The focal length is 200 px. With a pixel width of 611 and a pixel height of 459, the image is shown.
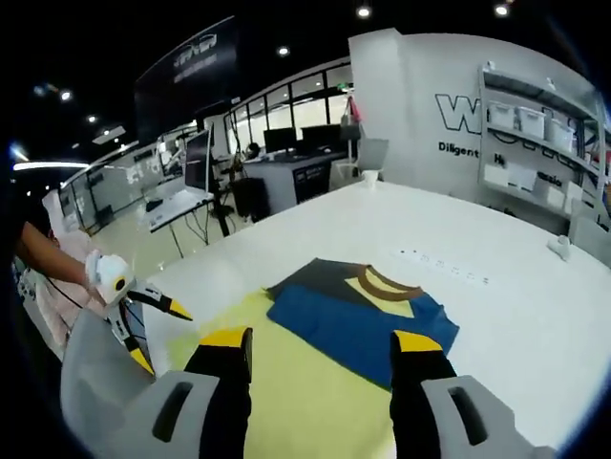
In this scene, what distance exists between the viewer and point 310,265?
45.3cm

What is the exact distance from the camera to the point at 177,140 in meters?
4.203

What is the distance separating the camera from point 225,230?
0.883 metres

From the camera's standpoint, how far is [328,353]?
0.864ft

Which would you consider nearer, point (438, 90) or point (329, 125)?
point (438, 90)

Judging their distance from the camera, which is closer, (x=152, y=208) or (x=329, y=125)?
(x=152, y=208)

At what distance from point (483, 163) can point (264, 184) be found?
8.291 feet

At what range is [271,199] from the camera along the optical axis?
256.7 centimetres

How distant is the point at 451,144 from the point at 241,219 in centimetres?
293.1

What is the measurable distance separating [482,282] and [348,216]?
470mm

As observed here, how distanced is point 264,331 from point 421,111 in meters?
2.699

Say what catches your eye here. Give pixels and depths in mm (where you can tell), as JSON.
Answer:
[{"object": "table", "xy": [496, 316]}, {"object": "garment", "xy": [363, 320], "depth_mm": 308}]

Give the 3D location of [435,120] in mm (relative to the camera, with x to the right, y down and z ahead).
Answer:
(1430, -1435, 1817)

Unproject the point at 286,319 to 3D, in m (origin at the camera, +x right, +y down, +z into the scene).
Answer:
(-0.051, 0.138, 0.323)

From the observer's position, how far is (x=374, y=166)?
208.1 centimetres

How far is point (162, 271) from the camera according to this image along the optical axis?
0.475 metres

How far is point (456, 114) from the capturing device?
62.87 inches

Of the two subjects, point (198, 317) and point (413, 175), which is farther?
point (413, 175)
